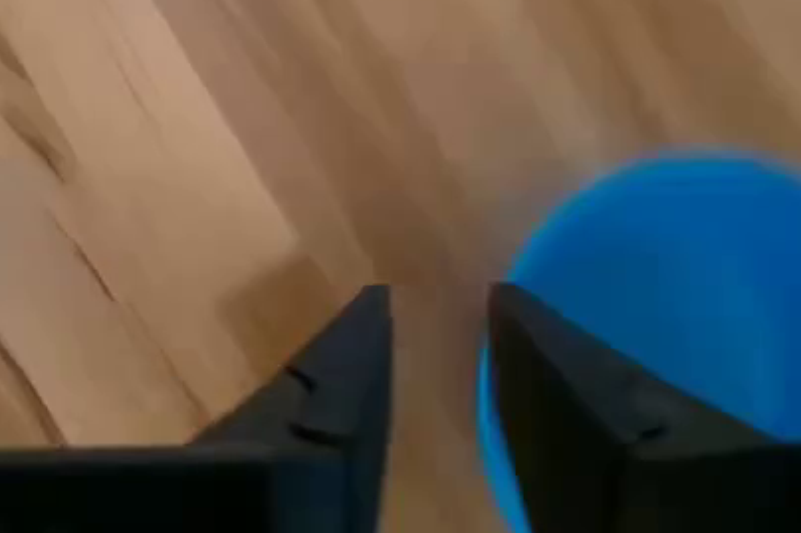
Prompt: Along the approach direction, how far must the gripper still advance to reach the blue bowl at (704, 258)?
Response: 6.9 cm.

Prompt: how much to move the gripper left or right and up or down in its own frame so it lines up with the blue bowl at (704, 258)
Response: Right: 8.0 cm; down: 2.4 cm.

